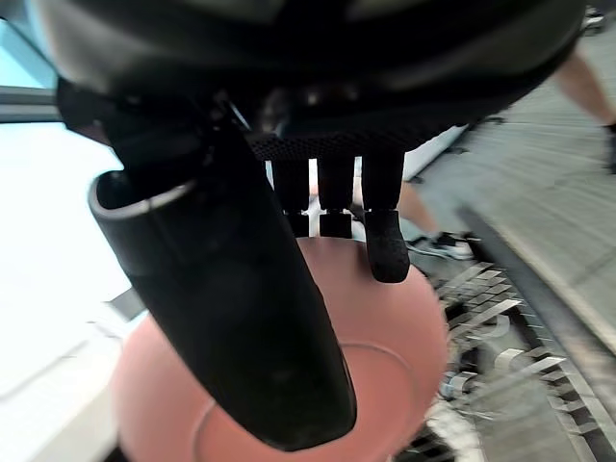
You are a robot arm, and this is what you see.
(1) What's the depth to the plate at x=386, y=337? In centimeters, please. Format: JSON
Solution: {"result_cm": 14.1}
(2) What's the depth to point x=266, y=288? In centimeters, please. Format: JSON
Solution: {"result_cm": 6.0}
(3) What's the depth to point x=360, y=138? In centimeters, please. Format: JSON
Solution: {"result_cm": 8.0}
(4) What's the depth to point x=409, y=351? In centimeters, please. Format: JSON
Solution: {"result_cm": 14.9}
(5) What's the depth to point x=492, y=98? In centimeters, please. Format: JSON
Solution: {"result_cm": 5.4}
